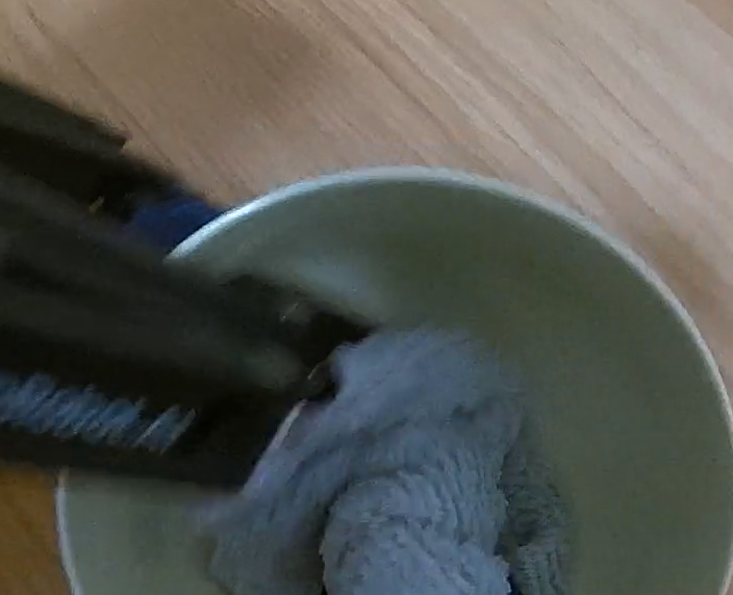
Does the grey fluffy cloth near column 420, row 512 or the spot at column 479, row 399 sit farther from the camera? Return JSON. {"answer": "spot at column 479, row 399"}
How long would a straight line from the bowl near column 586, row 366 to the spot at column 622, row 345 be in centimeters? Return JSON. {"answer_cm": 0.8}
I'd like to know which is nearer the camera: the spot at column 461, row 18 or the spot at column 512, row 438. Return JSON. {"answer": "spot at column 512, row 438"}
